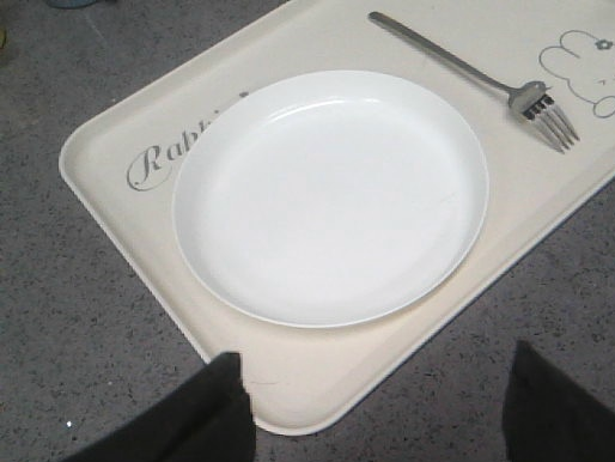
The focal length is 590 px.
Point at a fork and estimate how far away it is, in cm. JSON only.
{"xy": [530, 101], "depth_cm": 37.7}
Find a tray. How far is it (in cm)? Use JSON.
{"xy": [306, 376], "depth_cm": 30.2}
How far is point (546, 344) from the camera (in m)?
0.301
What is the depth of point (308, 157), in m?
0.375
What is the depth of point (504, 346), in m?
0.302
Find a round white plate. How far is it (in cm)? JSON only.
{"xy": [330, 196], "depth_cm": 35.8}
